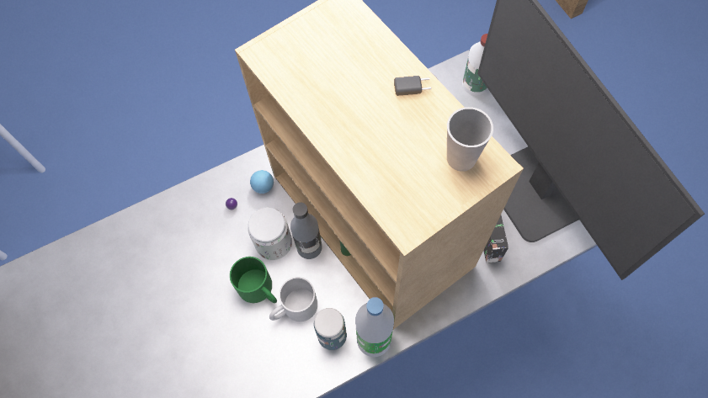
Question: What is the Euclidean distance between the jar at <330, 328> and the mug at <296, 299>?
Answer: 18 cm

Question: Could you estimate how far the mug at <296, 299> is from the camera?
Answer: 149 cm

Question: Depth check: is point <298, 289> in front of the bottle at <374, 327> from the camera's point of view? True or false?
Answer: False

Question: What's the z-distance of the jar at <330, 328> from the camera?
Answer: 133 cm

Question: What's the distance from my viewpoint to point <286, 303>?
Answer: 148 cm

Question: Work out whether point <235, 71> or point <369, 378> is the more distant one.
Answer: Point <235, 71>

